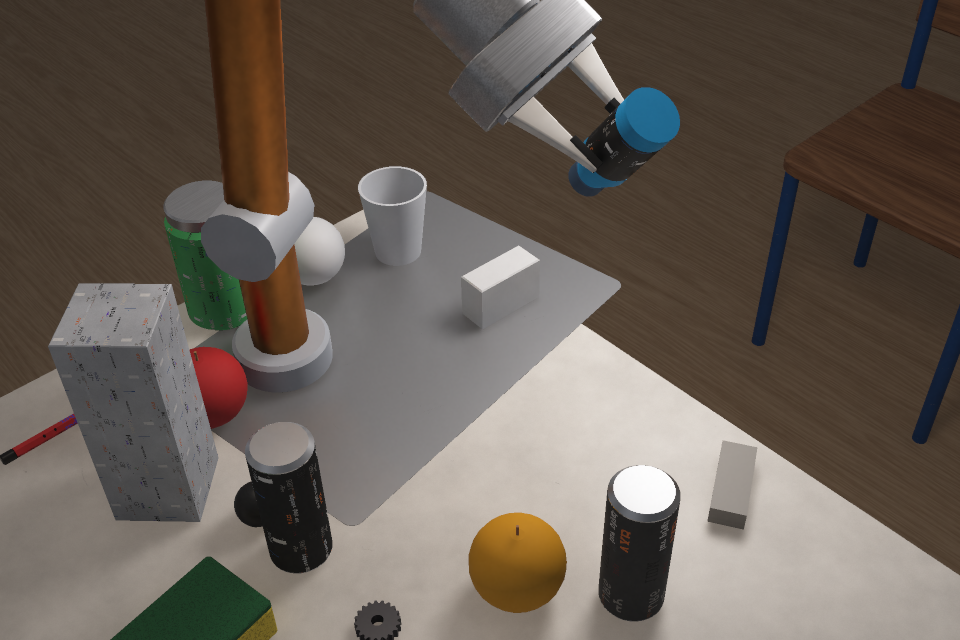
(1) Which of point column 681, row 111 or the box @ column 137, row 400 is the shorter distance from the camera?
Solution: The box @ column 137, row 400
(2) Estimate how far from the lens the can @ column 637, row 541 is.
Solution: 79.0 centimeters
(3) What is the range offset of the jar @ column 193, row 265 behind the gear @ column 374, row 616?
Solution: 20.4 centimeters
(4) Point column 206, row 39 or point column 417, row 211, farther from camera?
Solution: Point column 206, row 39
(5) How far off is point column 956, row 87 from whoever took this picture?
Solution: 307.9 centimeters
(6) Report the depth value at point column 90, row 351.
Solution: 81.1 centimeters
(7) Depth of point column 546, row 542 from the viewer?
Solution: 84.1 centimeters
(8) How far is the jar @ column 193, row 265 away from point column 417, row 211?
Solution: 24.1 centimeters
